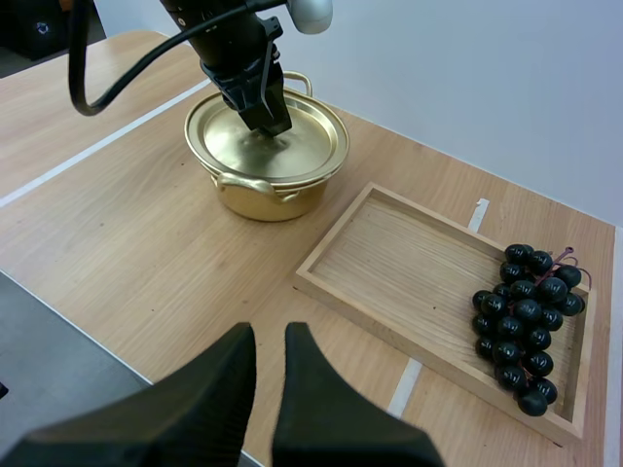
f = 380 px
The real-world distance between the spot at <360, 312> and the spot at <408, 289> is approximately 2.5 inches.
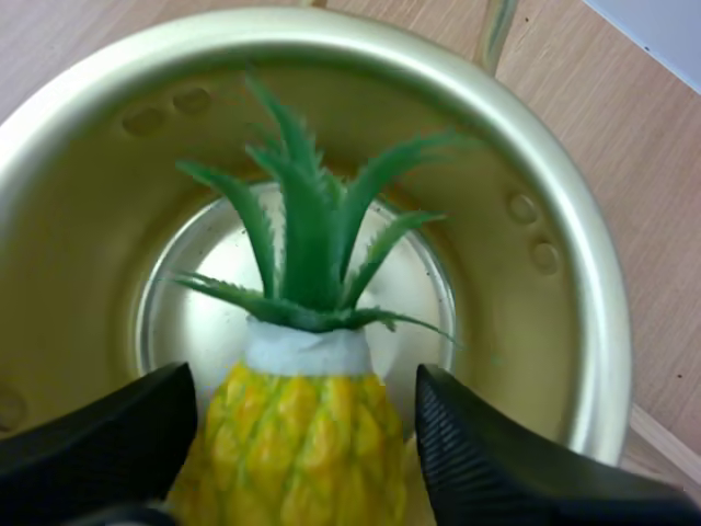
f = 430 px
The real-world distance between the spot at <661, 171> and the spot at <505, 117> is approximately 5.4 inches.
